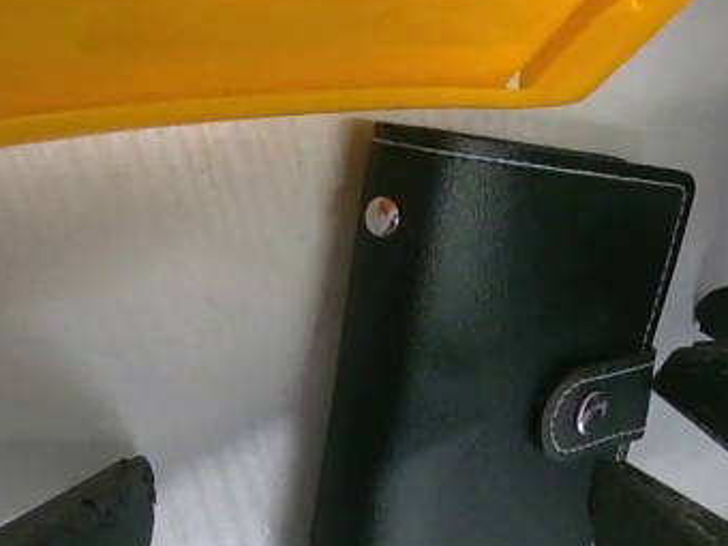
As the crow flies, the card holder located at column 493, row 388 to the orange bin located at column 225, row 1 is 0.10 metres.
The range from the camera to the card holder located at column 493, row 388 is 0.16 metres.
The z-distance from the camera to the white table located at column 11, row 345 is 0.13 metres.
The orange bin located at column 225, row 1 has a depth from the camera of 0.09 metres.
The actual distance between the white table located at column 11, row 345 and point column 191, row 187 is close to 0.04 metres.
The distance between the camera and point column 726, row 414 comes out to 0.18 metres.
Taking depth into account, point column 240, row 225 and point column 437, row 407 are 0.05 metres apart.
Measured from the camera, point column 13, row 527 is 0.11 metres away.
